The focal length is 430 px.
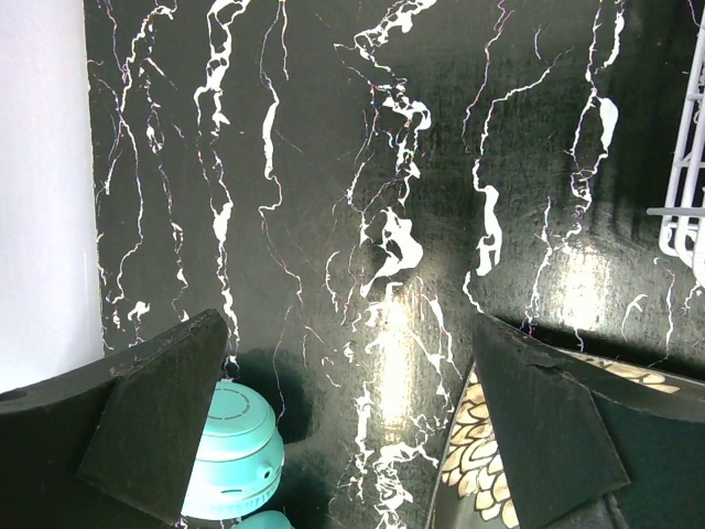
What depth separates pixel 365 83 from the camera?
0.852ft

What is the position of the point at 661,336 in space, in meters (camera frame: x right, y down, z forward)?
(0.170, 0.038, 0.234)

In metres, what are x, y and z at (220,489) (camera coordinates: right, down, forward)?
(-0.074, 0.123, 0.237)

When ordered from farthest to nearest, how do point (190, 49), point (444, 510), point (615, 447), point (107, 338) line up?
point (107, 338) → point (190, 49) → point (444, 510) → point (615, 447)

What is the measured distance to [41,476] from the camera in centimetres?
6.2

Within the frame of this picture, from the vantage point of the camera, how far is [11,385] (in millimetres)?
302

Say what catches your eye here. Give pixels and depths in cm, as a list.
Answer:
- rack (683,209): 22.4 cm

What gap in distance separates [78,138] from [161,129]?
73mm

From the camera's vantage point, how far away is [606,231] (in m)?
0.235

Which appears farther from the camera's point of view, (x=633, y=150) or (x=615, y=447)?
(x=633, y=150)

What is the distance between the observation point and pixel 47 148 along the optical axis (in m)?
0.309

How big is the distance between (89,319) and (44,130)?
14.5cm

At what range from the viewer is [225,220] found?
11.73 inches

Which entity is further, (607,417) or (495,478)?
(495,478)

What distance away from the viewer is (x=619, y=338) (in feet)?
0.788

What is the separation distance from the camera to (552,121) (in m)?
0.235

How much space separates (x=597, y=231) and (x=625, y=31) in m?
0.104

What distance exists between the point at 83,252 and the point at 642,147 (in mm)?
385
